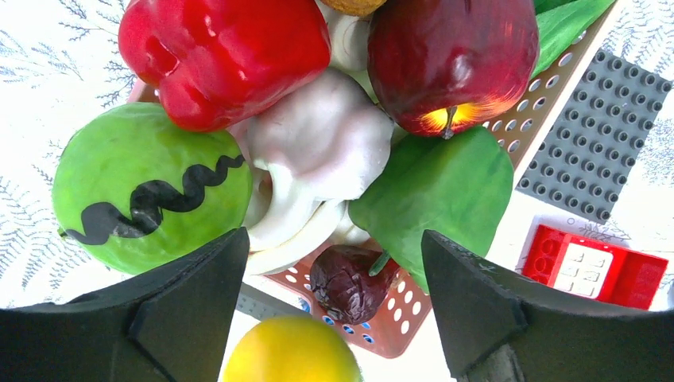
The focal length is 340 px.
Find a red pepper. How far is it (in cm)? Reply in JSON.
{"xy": [226, 53], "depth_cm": 11.1}
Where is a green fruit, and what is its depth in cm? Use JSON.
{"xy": [153, 181], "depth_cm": 12.7}
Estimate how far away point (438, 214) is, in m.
0.165
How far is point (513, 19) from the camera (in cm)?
12.9
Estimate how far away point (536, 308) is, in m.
0.065
